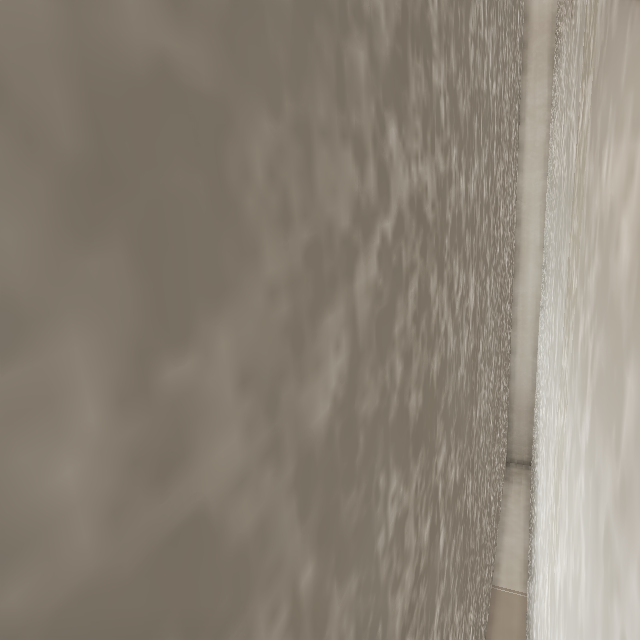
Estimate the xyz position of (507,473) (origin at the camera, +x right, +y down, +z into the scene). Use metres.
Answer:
(1.263, 1.034, 3.221)

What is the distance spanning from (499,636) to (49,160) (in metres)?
2.59

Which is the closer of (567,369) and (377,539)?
(377,539)

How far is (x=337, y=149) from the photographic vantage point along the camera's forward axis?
1.033ft

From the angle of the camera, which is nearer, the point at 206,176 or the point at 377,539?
the point at 206,176

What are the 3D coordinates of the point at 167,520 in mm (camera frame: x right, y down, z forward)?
(-58, 76, 181)

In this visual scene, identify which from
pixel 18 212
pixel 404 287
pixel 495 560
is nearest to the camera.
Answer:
pixel 18 212

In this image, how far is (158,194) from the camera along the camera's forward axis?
0.17 metres

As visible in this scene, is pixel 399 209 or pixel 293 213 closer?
pixel 293 213

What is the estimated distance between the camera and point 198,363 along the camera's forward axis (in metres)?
0.19

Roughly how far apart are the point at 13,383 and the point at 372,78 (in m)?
0.34

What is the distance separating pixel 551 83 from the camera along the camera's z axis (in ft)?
8.58

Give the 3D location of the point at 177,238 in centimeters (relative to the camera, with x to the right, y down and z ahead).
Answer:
(-5.3, -3.0, 17.9)

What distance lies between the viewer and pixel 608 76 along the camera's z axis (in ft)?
1.02

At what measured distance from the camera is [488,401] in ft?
5.26

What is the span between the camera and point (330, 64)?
0.30 m

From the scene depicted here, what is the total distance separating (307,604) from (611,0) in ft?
1.45

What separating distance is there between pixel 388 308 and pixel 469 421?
2.499ft

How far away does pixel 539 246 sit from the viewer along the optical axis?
2872 millimetres

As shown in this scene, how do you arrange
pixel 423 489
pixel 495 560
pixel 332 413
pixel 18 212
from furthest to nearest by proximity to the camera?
1. pixel 495 560
2. pixel 423 489
3. pixel 332 413
4. pixel 18 212

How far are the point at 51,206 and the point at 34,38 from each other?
4.3 cm

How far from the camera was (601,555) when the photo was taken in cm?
24.2

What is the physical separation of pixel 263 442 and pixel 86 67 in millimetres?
176
